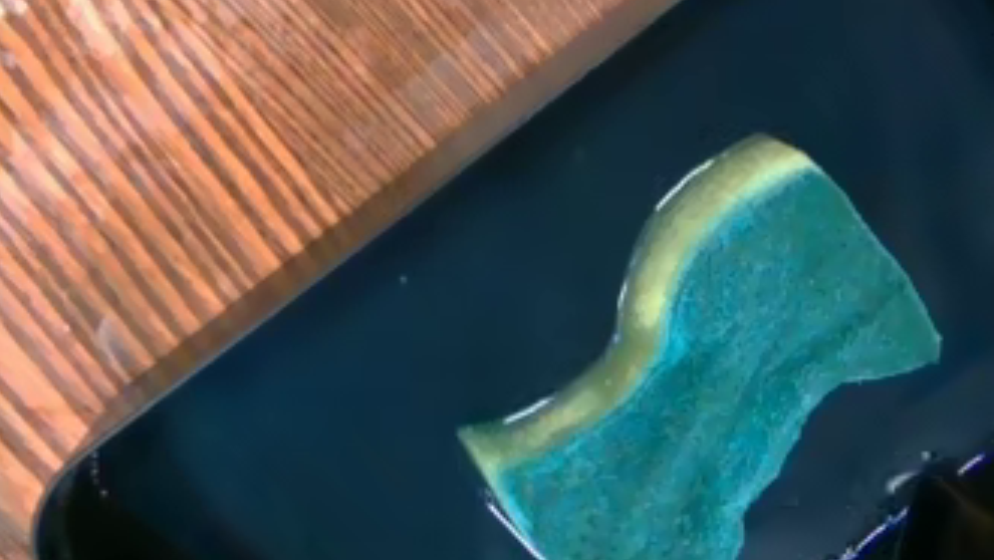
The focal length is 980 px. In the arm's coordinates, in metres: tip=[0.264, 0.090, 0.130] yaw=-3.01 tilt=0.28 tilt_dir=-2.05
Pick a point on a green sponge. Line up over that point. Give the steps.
Green sponge: pixel (769, 305)
Spot straight below the gripper: (310, 191)
Gap right in the image ≈ 0.104 m
Gap up in the image ≈ -0.023 m
Image right, in the arm's axes = (cos(yaw), sin(yaw)) = (cos(-3.01), sin(-3.01)) = (-0.991, -0.131)
Image up, in the arm's axes = (-sin(yaw), cos(yaw)) = (0.131, -0.991)
Move = gap right * image right + gap up * image up = 0.104 * (-0.991, -0.131) + (-0.023) * (0.131, -0.991) = (-0.106, 0.009) m
Goal = tip + move = (0.264, 0.090) + (-0.106, 0.009) = (0.158, 0.099) m
Length of the move = sqrt((-0.106)^2 + 0.009^2) = 0.106 m
Lined up already (within 0.02 m)? 0.106 >= 0.02, so no
